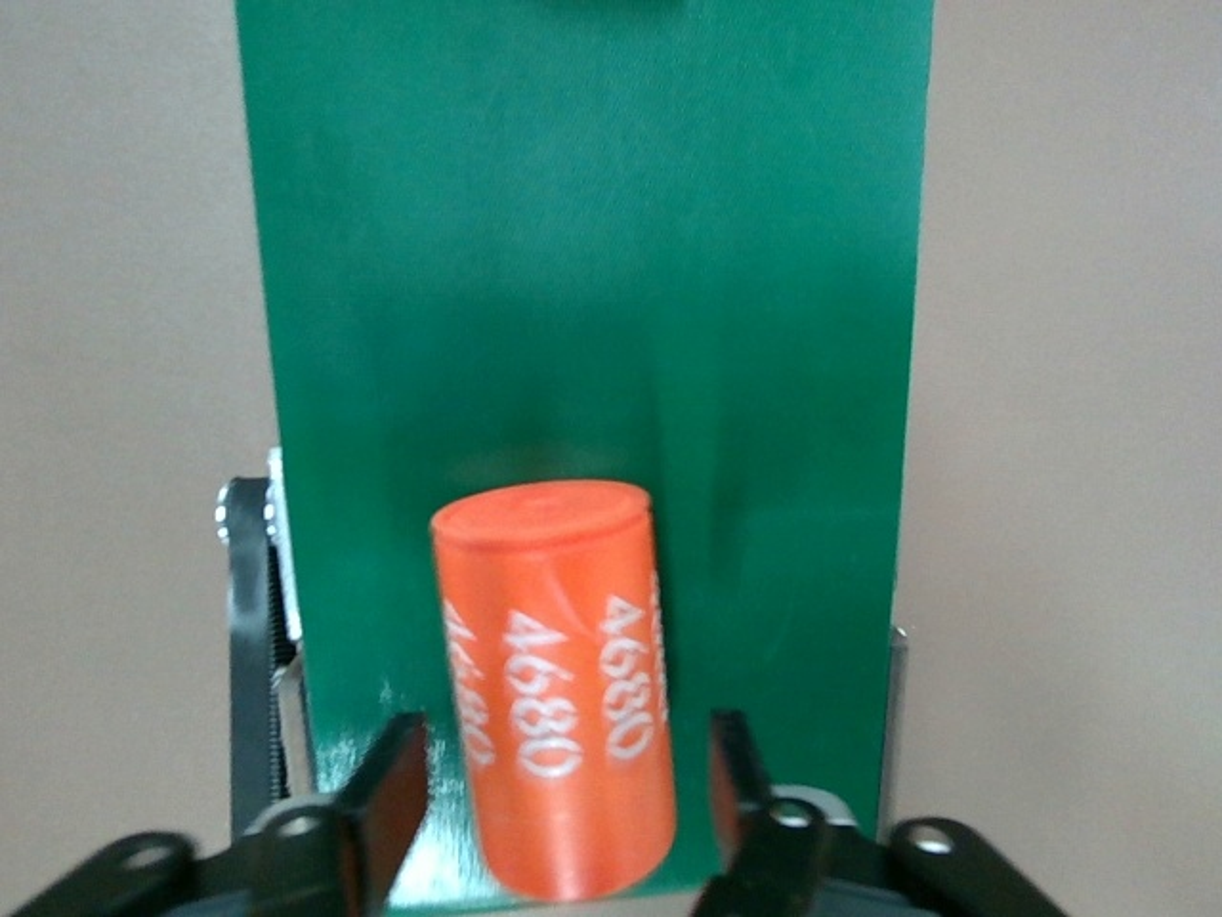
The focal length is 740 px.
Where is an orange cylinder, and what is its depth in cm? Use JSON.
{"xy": [545, 564], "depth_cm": 13.8}
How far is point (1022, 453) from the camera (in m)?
0.26
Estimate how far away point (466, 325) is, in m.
0.17
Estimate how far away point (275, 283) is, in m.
0.16
